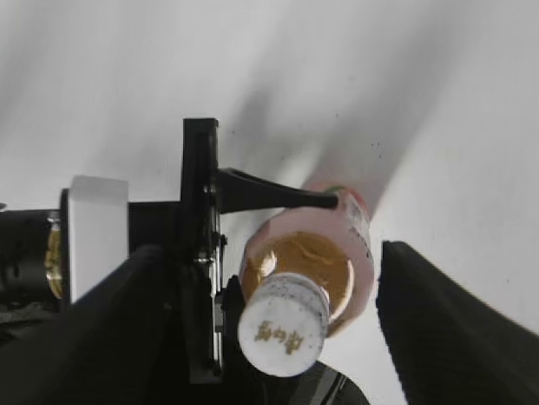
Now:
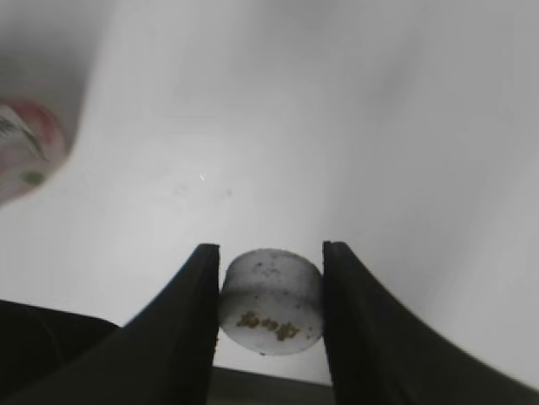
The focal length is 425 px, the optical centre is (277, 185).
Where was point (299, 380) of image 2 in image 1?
out of view
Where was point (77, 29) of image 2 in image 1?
[366, 141]
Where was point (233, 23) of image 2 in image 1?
[503, 148]
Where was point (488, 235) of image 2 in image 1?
out of view
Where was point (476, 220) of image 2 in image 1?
out of view
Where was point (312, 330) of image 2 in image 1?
moved
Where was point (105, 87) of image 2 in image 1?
[378, 188]
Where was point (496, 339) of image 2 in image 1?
out of view
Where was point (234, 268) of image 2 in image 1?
moved
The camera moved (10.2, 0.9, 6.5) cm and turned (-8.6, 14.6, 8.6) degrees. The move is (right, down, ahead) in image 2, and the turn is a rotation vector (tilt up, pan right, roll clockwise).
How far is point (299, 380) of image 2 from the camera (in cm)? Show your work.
Same point in image 1: out of view, so can't triangulate
Depth ≈ 34.9 cm
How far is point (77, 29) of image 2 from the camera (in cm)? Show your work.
Same point in image 1: (366, 141)
Lens distortion: small
With the camera's turn undone = (366, 141) rotated by (8.6, -14.6, -8.6) degrees = (245, 71)
Disparity in x = 245 − 77 = 168 px
Pixels from centre = 245 − 277 = -32 px
Depth = (focal length × move right − pixels from centre × move ahead) ÷ disparity = (425 × 10.2 − (-32) × 6.5) ÷ 168 = (4335 − (-208)) ÷ 168 = 4543 ÷ 168 = 27.0 cm
